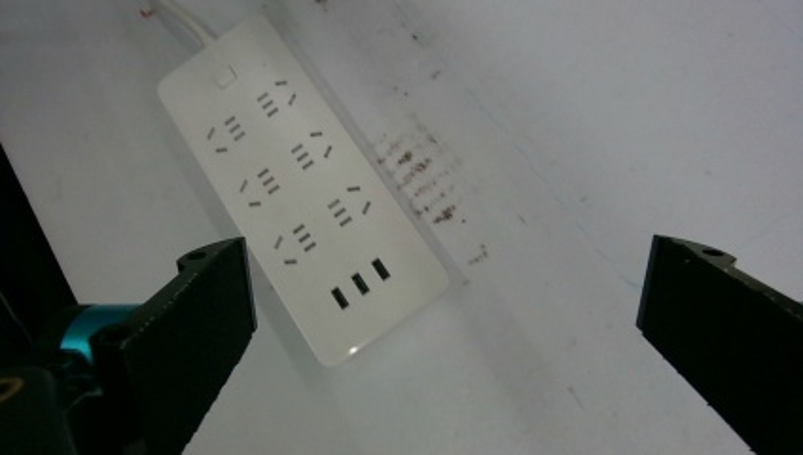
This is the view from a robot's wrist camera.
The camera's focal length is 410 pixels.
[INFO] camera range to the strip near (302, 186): 24.3 cm.
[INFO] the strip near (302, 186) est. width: 8.4 cm.
